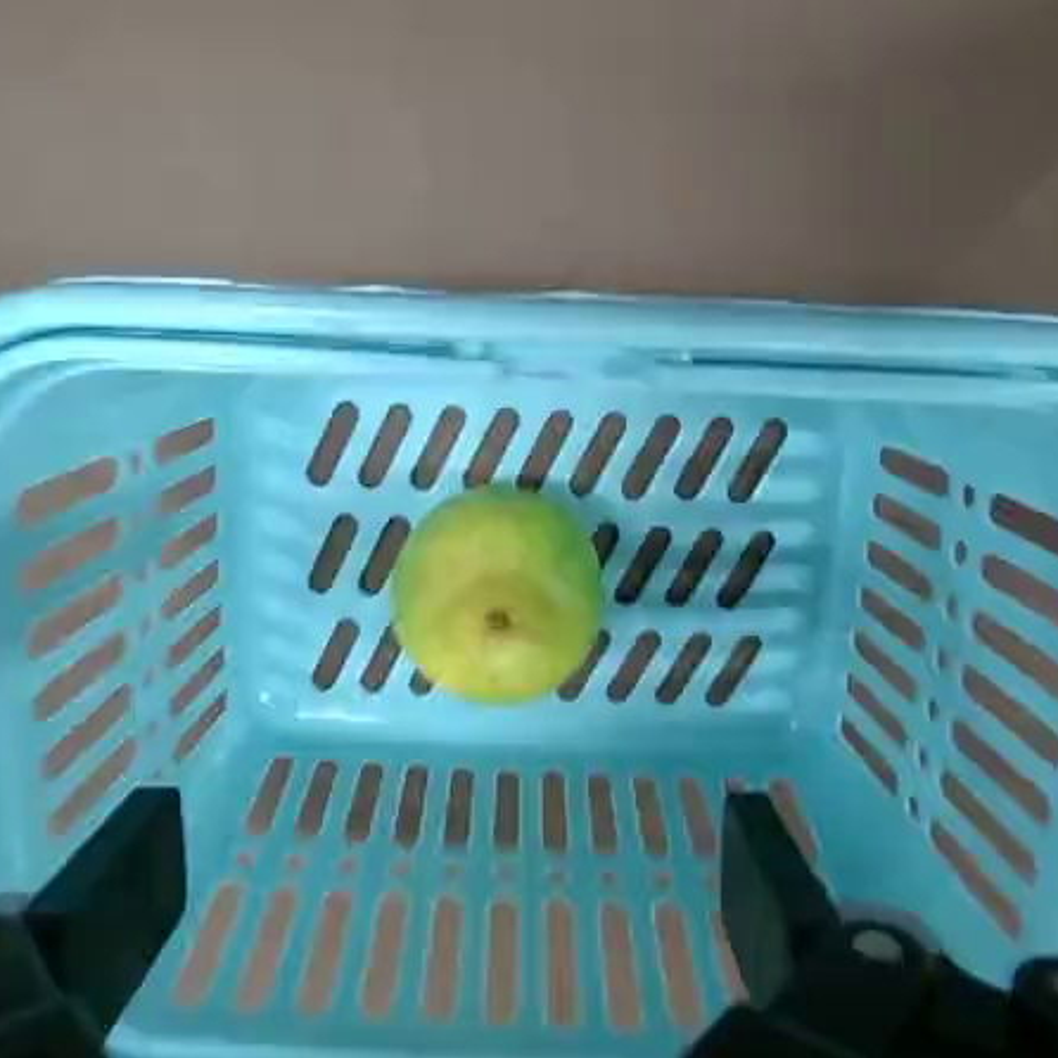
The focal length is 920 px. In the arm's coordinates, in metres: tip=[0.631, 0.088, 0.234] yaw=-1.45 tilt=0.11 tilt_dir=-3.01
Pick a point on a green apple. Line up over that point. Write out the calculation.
Green apple: at (496, 591)
Going straight down, the gripper lands at: (491, 533)
Gap right in the image: about 0.003 m
Gap up in the image: about -0.020 m
Image right, in the arm's axes = (cos(yaw), sin(yaw)) = (cos(-1.45), sin(-1.45)) = (0.121, -0.993)
Image up, in the arm's axes = (-sin(yaw), cos(yaw)) = (0.993, 0.121)
Move = gap right * image right + gap up * image up = 0.003 * (0.121, -0.993) + (-0.020) * (0.993, 0.121) = (-0.019, -0.005) m
Target = tip + move = (0.631, 0.088) + (-0.019, -0.005) = (0.612, 0.083) m
Distance to move = sqrt((-0.019)^2 + (-0.005)^2) = 0.01965 m
Lined up to begin with (within 0.02 m)? 0.01965 < 0.02, so yes
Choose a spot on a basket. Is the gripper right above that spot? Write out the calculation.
Basket: at (504, 323)
Going straight down, the gripper lands at: (491, 533)
Gap right in the image: about 0.007 m
Gap up in the image: about 0.078 m
Image right, in the arm's axes = (cos(yaw), sin(yaw)) = (cos(-1.45), sin(-1.45)) = (0.121, -0.993)
Image up, in the arm's axes = (-sin(yaw), cos(yaw)) = (0.993, 0.121)
Move = gap right * image right + gap up * image up = 0.007 * (0.121, -0.993) + 0.078 * (0.993, 0.121) = (0.078, 0.002) m
Target = tip + move = (0.631, 0.088) + (0.078, 0.002) = (0.709, 0.090) m
Distance to move = sqrt(0.078^2 + 0.002^2) = 0.078 m
Lined up (within 0.02 m)? 0.078 >= 0.02, so no
